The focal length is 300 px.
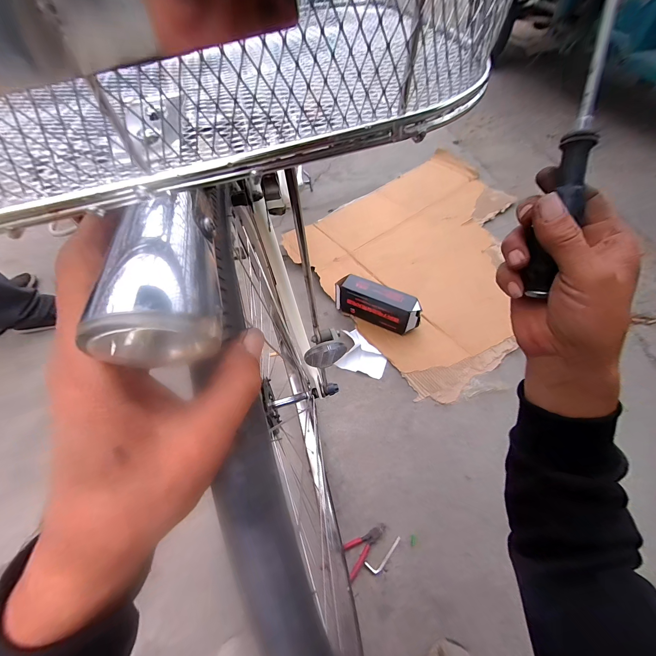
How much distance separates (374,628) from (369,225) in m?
1.213

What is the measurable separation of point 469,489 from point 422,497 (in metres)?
0.101

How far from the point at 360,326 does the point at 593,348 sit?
2.316ft

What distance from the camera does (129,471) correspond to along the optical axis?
0.109 meters

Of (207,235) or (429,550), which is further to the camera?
(429,550)

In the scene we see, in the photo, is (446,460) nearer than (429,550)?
No

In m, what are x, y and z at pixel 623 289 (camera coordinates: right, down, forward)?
(0.193, -0.025, 0.193)

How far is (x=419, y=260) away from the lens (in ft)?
3.921

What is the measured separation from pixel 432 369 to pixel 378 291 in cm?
26.3

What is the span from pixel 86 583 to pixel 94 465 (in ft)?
0.174

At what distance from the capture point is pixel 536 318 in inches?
8.90

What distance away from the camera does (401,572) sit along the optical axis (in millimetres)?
599

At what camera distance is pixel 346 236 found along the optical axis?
1.258m

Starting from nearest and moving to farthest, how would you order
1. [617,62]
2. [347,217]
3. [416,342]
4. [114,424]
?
[114,424] → [416,342] → [347,217] → [617,62]

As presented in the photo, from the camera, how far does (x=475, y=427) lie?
0.722 meters

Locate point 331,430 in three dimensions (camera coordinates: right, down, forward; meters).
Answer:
(0.010, 0.256, 0.734)

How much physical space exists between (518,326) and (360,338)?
0.631 m

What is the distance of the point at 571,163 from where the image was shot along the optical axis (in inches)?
8.33

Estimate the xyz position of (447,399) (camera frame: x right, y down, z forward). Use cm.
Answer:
(31.1, 18.7, 76.9)

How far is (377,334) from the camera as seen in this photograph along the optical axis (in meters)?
0.888

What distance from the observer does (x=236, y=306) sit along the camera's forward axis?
0.175 meters

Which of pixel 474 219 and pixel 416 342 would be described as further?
pixel 474 219

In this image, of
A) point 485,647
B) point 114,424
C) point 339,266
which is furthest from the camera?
point 339,266
